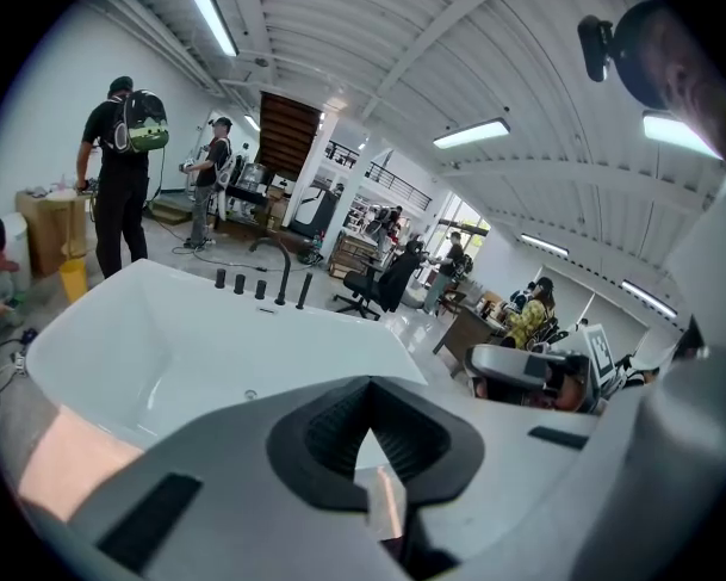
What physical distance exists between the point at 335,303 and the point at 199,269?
1554 mm

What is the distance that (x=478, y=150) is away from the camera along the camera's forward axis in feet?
6.417

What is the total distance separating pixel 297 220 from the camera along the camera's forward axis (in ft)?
10.706

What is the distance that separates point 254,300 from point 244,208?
2.717 meters

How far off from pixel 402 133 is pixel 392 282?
108.34 inches

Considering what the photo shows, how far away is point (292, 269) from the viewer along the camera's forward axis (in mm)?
2506

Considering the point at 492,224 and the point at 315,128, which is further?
the point at 492,224

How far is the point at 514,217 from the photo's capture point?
3.077 meters

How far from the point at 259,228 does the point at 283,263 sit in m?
0.773

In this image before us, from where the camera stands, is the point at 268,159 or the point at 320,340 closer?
the point at 320,340

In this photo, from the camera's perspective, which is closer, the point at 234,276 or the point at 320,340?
the point at 320,340

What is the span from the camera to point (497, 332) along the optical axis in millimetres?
1545

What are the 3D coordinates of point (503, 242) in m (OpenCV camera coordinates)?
(4.143, -1.412, 4.435)

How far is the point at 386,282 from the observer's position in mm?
1940

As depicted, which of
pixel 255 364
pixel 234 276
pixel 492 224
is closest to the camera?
pixel 255 364

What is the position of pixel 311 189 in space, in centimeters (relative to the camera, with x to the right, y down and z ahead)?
(-97.6, -192.5, 310.6)

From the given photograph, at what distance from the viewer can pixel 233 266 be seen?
183.6 centimetres

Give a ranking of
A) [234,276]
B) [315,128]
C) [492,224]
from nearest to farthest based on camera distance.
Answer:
[234,276], [315,128], [492,224]

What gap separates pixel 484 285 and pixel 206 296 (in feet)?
19.720

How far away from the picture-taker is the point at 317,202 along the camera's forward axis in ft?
10.366

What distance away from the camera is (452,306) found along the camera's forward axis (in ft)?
12.521

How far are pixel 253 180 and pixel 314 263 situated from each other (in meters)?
2.280

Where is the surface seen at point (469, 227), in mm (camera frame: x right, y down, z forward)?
(3065, -1835, 4622)
